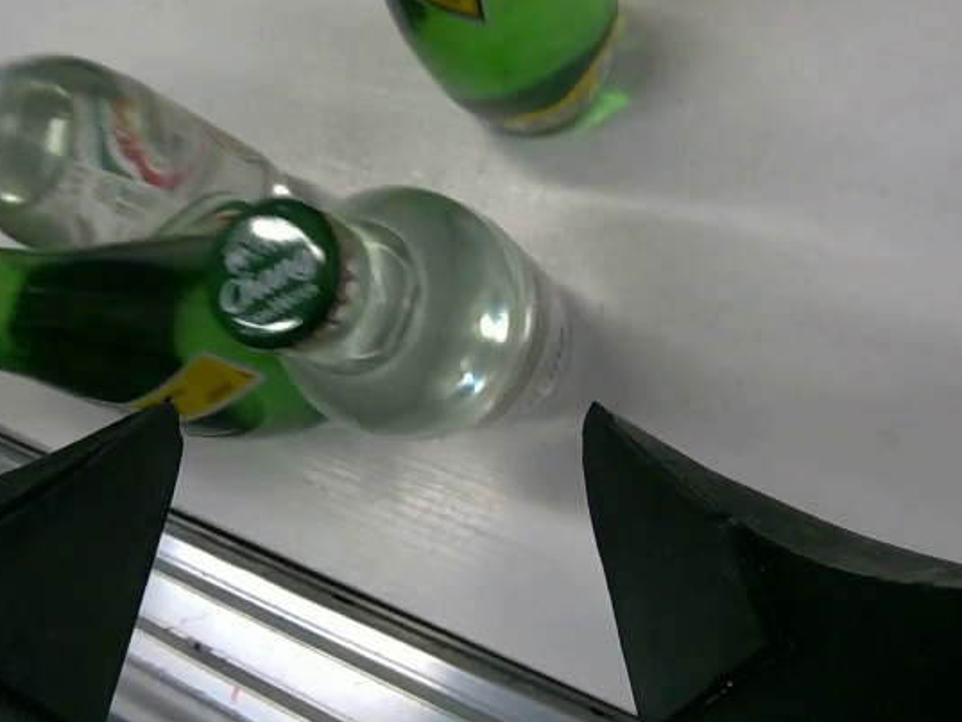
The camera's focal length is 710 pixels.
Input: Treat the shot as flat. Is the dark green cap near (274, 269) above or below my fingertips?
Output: Above.
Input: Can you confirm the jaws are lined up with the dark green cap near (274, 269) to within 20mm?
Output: No.
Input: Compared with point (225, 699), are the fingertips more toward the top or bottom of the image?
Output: Top.
